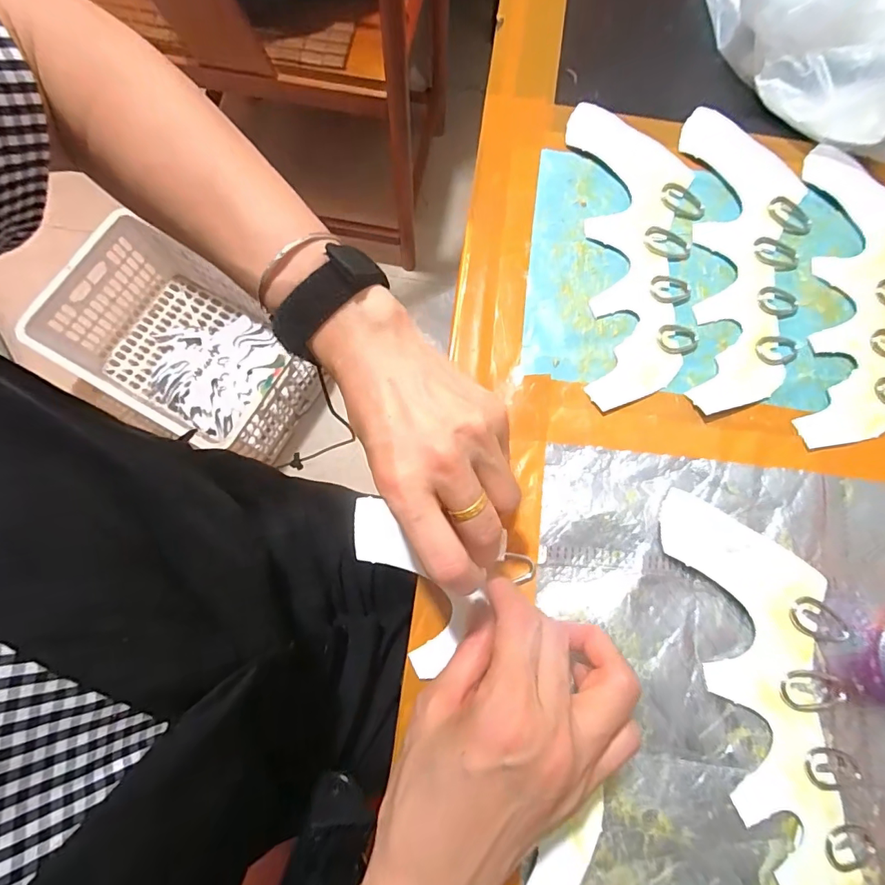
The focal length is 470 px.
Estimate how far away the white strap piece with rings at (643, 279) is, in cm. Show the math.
Edge pixels: (590, 103), (615, 409)
Actual size: about 20.8 cm
Size in the image = sqrt((615 - 590)^2 + (409 - 103)^2) = 307 px
Distance from the camera = focal length * actual size / size in the image = 470 * 20.8 / 307 = 31.8 cm
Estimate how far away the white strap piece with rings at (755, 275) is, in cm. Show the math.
Edge pixels: (710, 108), (718, 414)
Actual size: about 20.8 cm
Size in the image = sqrt((718 - 710)^2 + (414 - 108)^2) = 306 px
Distance from the camera = focal length * actual size / size in the image = 470 * 20.8 / 306 = 31.9 cm
